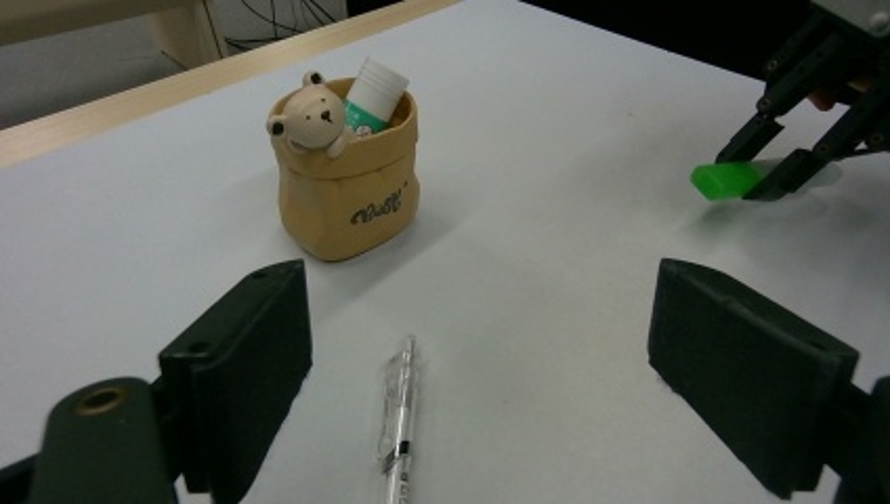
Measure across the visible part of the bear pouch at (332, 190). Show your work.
True size ≈ 8.0 cm
Endpoints: (280, 208), (413, 163)
Size in the image = √((413 − 280)² + (208 − 163)²) = 140 px
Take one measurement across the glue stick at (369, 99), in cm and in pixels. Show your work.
True size ≈ 2.3 cm
Endpoints: (352, 91), (391, 110)
Size in the image = √((391 − 352)² + (110 − 91)²) = 43 px
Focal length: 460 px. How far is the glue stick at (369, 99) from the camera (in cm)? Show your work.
Depth = focal length × true size ÷ size in the image = 460 × 2.3 ÷ 43 = 24.6 cm
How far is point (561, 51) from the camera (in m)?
0.48
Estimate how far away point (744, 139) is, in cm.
29.0
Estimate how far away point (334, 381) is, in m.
0.22
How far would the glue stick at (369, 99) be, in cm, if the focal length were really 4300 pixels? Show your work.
Depth = focal length × true size ÷ size in the image = 4300 × 2.3 ÷ 43 = 230.0 cm
